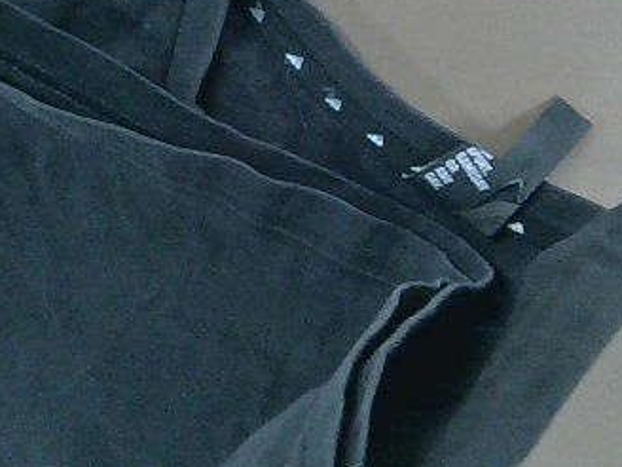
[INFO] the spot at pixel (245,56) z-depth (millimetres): 304
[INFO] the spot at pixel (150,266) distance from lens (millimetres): 335
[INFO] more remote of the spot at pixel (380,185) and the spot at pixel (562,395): spot at pixel (380,185)
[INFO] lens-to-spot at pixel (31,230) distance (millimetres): 332
